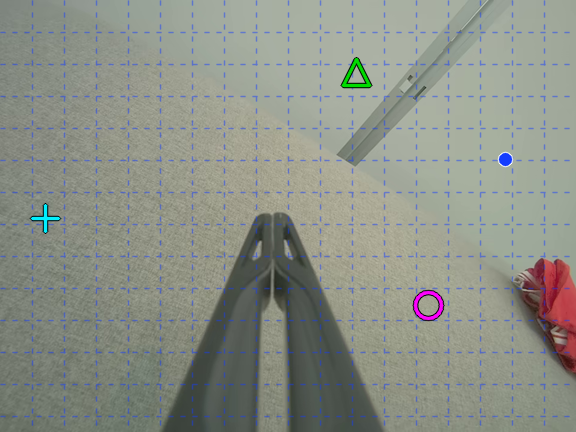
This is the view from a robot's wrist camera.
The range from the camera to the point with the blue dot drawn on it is 713 millimeters.
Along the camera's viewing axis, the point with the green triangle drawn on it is 622 millimeters out.
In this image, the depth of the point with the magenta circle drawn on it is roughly 310 millimeters.
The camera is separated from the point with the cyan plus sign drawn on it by 152 millimeters.
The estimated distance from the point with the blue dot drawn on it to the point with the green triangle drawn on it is 413 millimeters.
